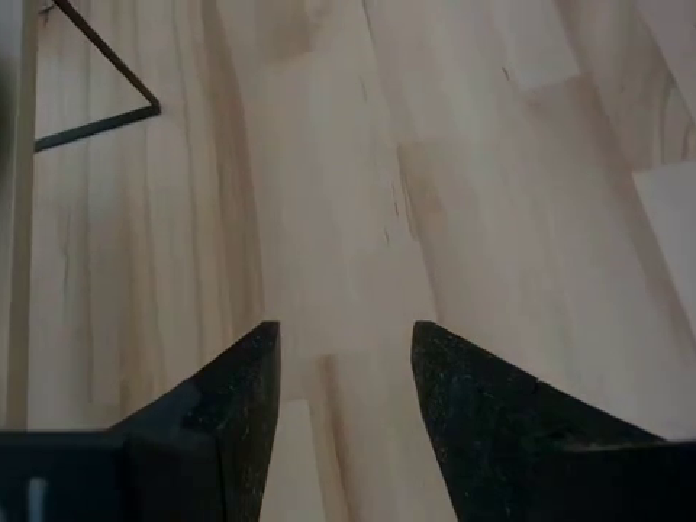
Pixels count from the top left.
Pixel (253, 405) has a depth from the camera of 7.4 cm.
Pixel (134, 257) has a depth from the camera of 35.2 cm.
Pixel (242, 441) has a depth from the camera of 6.8 cm.
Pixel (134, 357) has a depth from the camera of 32.8 cm.
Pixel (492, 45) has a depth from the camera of 35.7 cm.
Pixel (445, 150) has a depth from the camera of 33.9 cm.
